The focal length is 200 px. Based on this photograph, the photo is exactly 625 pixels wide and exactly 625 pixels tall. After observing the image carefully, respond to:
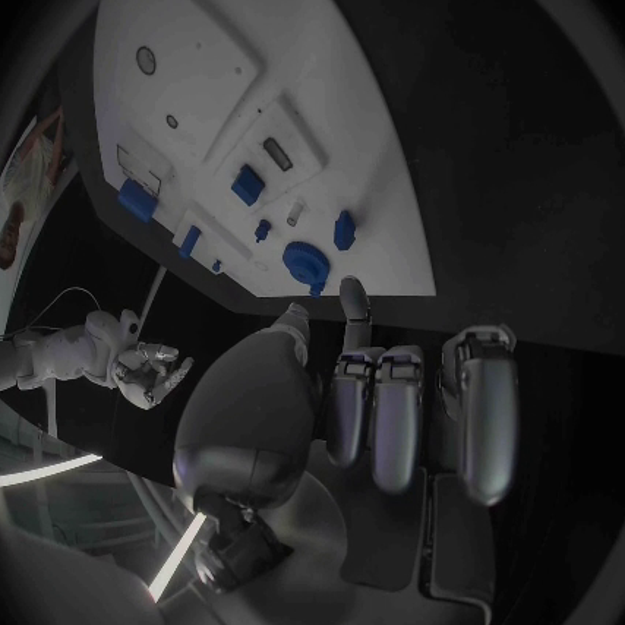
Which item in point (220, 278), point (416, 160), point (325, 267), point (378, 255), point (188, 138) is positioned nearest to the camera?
point (416, 160)

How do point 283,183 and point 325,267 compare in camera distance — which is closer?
point 283,183

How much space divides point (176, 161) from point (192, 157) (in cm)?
4.5

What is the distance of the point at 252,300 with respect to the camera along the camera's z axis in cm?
52.9

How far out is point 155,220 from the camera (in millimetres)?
319

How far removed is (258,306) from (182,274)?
1.013 feet

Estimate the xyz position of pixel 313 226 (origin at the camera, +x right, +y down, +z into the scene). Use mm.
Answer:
(1, -71, 196)

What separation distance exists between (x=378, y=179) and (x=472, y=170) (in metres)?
0.066

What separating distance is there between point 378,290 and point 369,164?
0.481 feet

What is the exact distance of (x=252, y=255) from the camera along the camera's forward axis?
0.295 metres

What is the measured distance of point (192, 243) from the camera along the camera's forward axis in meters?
0.245

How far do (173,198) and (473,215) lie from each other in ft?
1.133

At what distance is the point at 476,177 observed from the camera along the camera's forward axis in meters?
0.093

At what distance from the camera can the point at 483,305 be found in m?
0.177

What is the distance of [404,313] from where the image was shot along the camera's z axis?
27.5 cm

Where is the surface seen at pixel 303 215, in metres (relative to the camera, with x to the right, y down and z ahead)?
(-0.009, -0.077, 0.189)

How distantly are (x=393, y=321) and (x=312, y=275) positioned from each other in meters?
0.153

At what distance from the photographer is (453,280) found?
0.584 feet

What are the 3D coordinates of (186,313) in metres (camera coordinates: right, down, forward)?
(-0.887, -0.003, 1.239)

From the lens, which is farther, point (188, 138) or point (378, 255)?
point (378, 255)

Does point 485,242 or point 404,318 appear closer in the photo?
point 485,242

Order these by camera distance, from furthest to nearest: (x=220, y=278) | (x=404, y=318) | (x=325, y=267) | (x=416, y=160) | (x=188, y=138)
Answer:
1. (x=220, y=278)
2. (x=404, y=318)
3. (x=325, y=267)
4. (x=188, y=138)
5. (x=416, y=160)

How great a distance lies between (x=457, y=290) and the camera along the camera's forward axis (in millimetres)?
186
